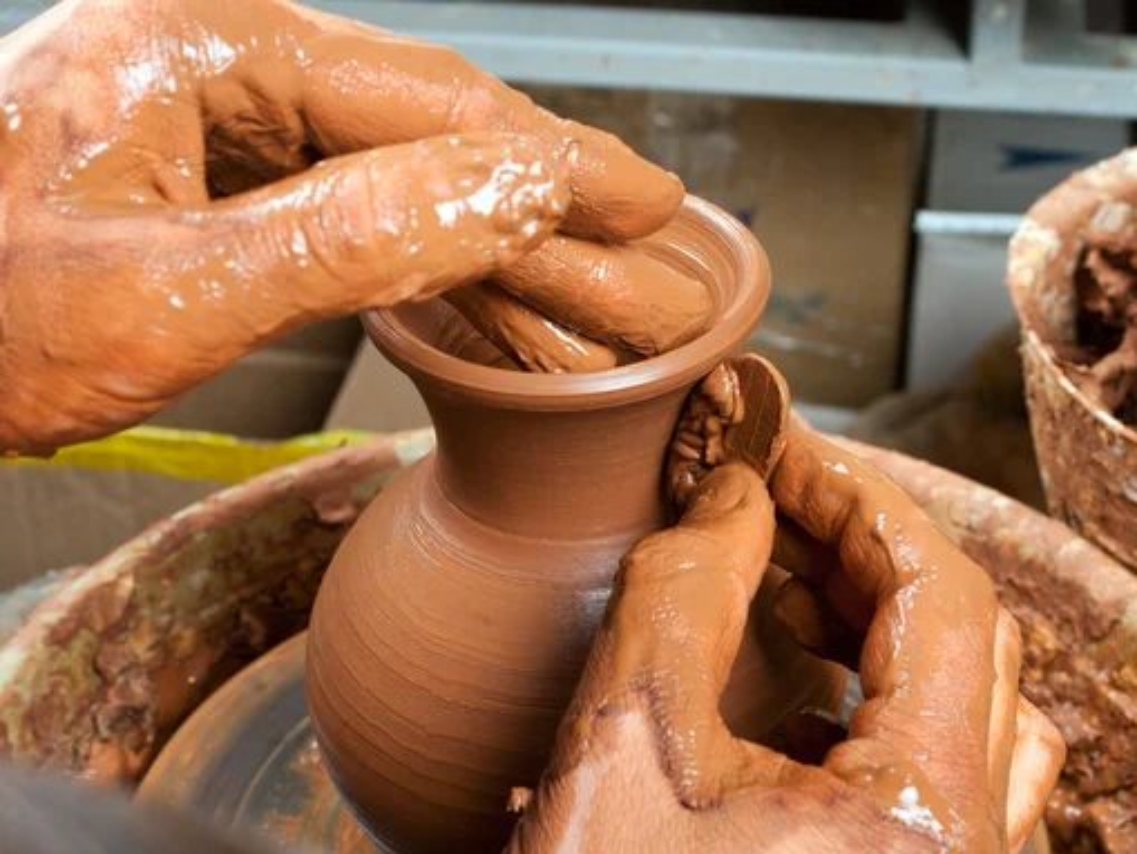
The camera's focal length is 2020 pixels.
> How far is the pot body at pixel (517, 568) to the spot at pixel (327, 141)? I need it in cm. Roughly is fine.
Straight line: 11 cm.
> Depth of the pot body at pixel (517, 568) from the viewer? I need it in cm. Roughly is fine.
That's 44 cm.
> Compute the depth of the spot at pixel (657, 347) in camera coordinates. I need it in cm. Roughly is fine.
43 cm.
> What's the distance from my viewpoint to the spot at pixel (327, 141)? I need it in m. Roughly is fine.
Approximately 0.39 m.
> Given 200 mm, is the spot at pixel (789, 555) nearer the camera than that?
No.
